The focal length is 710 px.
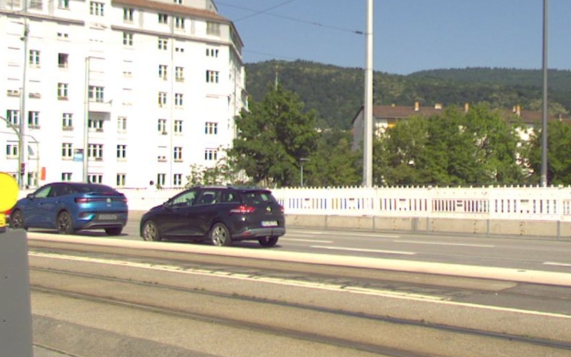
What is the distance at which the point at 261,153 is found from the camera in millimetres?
58201

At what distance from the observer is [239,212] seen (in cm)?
1597

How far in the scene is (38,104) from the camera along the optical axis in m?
68.2

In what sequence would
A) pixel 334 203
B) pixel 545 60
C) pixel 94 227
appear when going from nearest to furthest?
pixel 94 227 → pixel 545 60 → pixel 334 203

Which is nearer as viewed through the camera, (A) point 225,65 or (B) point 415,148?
(B) point 415,148

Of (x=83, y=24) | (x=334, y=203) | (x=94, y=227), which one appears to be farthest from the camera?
(x=83, y=24)

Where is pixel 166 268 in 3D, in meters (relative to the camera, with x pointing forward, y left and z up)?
(11.23, 1.84, -1.36)

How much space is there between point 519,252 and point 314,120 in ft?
157

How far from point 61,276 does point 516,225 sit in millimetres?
13918

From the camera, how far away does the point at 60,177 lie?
2733 inches

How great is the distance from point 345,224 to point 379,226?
140 centimetres

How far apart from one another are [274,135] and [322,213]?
36055 mm

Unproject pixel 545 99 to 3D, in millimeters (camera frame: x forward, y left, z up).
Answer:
(22760, -8513, 2527)

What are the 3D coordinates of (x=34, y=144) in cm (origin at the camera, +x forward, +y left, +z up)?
(6805, 2350, 315)

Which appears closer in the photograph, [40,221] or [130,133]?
[40,221]

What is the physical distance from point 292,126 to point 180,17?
879 inches

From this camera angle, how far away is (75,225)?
20599mm

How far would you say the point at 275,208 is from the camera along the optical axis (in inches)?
645

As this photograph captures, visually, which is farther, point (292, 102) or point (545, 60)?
point (292, 102)

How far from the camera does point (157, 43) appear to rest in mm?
75246

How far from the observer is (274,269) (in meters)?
11.2

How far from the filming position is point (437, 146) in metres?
68.9

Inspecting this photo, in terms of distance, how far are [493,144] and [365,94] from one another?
5063 centimetres
